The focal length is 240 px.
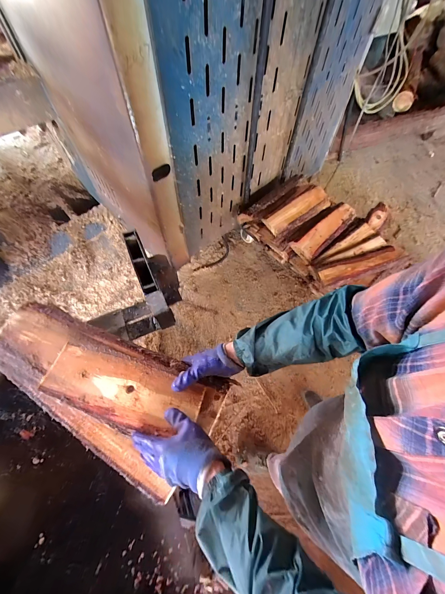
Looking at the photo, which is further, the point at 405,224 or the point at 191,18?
the point at 405,224

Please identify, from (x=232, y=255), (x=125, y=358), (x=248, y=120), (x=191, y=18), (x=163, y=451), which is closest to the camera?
(x=163, y=451)

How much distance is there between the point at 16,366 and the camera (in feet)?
1.636

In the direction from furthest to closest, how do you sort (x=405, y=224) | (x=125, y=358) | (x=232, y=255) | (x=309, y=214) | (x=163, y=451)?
(x=405, y=224) → (x=232, y=255) → (x=309, y=214) → (x=125, y=358) → (x=163, y=451)

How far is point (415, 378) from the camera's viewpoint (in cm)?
20.7

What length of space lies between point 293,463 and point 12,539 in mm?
593

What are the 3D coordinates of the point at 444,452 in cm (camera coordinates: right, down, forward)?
(14.8, 10.3, 15.8)

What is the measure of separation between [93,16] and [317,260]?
1.201m

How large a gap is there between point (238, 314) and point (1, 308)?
4.793 feet

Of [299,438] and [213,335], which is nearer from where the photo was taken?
[299,438]

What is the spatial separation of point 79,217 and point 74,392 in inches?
71.03

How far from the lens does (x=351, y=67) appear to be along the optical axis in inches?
53.33

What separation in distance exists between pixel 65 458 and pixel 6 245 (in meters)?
1.780

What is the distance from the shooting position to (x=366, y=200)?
2015 millimetres

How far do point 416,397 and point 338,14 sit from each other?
143.2 centimetres

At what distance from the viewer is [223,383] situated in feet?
1.602

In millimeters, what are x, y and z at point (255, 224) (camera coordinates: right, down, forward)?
(197, -435, 1432)

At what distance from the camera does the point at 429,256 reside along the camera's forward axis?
1.716 metres

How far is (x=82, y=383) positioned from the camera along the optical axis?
465 mm

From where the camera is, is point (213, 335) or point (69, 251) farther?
point (69, 251)

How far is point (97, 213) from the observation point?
1.869m

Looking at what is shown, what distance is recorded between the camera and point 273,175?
5.033 ft

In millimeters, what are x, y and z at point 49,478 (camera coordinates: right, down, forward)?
(-353, 370, 484)
